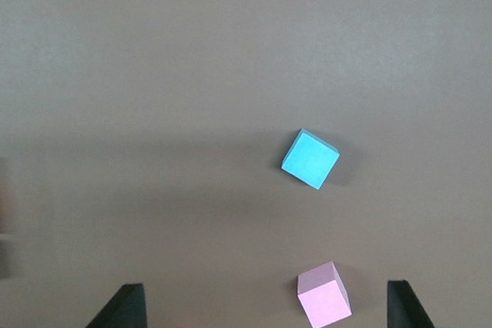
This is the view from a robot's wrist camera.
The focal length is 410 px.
Left or right: which direction should I push the pink cube at (321, 292) to widen its gap from the photo's centre line?
right
If the image were displayed upside down on a monitor, which of the pink cube at (321, 292) or the teal-blue foam cube at (309, 159) would a viewer see further down the screen?
the teal-blue foam cube
